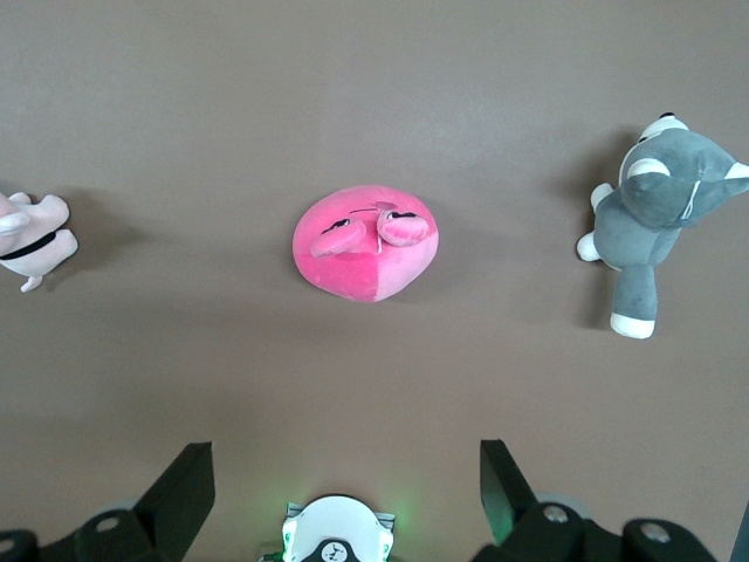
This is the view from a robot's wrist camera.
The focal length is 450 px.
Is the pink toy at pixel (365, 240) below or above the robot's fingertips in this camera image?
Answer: The pink toy at pixel (365, 240) appears above the robot's fingertips in the camera image.
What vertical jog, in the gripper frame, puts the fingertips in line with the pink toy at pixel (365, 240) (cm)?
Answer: The up/down move of the end effector in its own frame that lines it up with the pink toy at pixel (365, 240) is 6.6 cm up.
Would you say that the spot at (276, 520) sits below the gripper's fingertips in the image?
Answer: Yes.
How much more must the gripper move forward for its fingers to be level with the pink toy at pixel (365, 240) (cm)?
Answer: The along-axis distance from the fingertips to the pink toy at pixel (365, 240) works out to 36.6 cm.
